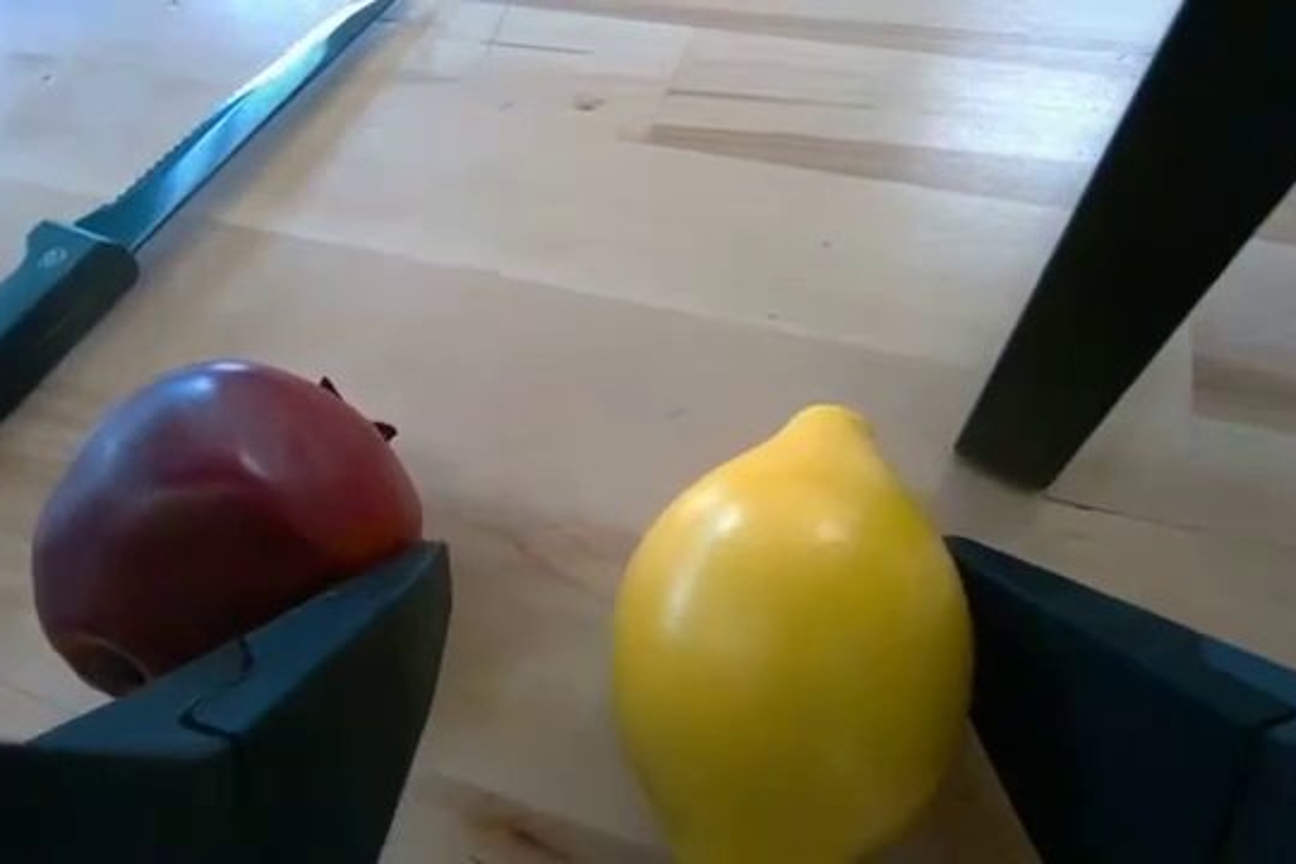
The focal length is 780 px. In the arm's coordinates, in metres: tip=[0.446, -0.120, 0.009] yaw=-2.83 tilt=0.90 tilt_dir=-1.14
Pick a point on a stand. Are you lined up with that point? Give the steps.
Stand: at (1155, 217)
Spot straight below the gripper: (705, 564)
Gap right in the picture ≈ 0.049 m
Gap up in the picture ≈ 0.018 m
Picture right, in the arm's axes = (cos(yaw), sin(yaw)) = (cos(-2.83), sin(-2.83)) = (-0.952, -0.307)
Picture up, in the arm's axes = (-sin(yaw), cos(yaw)) = (0.307, -0.952)
Move = gap right × picture right + gap up × picture up = 0.049 × (-0.952, -0.307) + 0.018 × (0.307, -0.952) = (-0.041, -0.032) m
New position = tip + move = (0.446, -0.120) + (-0.041, -0.032) = (0.405, -0.152) m
Length of the move = √((-0.041)² + (-0.032)²) = 0.052 m
Lined up (within 0.02 m)? 0.052 ≥ 0.02, so no
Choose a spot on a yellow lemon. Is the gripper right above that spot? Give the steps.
Yellow lemon: at (793, 637)
Spot straight below the gripper: (705, 564)
Gap right in the picture ≈ 0.009 m
Gap up in the picture ≈ -0.017 m
Picture right, in the arm's axes = (cos(yaw), sin(yaw)) = (cos(-2.83), sin(-2.83)) = (-0.952, -0.307)
Picture up, in the arm's axes = (-sin(yaw), cos(yaw)) = (0.307, -0.952)
Move = gap right × picture right + gap up × picture up = 0.009 × (-0.952, -0.307) + (-0.017) × (0.307, -0.952) = (-0.014, 0.013) m
New position = tip + move = (0.446, -0.120) + (-0.014, 0.013) = (0.432, -0.107) m
Length of the move = √((-0.014)² + 0.013²) = 0.019 m
Lined up (within 0.02 m)? 0.019 < 0.02, so yes
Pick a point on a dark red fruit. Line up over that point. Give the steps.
Dark red fruit: at (207, 541)
Spot straight below the gripper: (705, 564)
Gap right in the picture ≈ -0.055 m
Gap up in the picture ≈ -0.005 m (measured in the arm's xy plane; from this camera angle, the point appears above the landing spot)
Picture right, in the arm's axes = (cos(yaw), sin(yaw)) = (cos(-2.83), sin(-2.83)) = (-0.952, -0.307)
Picture up, in the arm's axes = (-sin(yaw), cos(yaw)) = (0.307, -0.952)
Move = gap right × picture right + gap up × picture up = -0.055 × (-0.952, -0.307) + (-0.005) × (0.307, -0.952) = (0.051, 0.022) m
New position = tip + move = (0.446, -0.120) + (0.051, 0.022) = (0.497, -0.098) m
Length of the move = √(0.051² + 0.022²) = 0.056 m
Lined up before moving (within 0.02 m)? 0.056 ≥ 0.02, so no
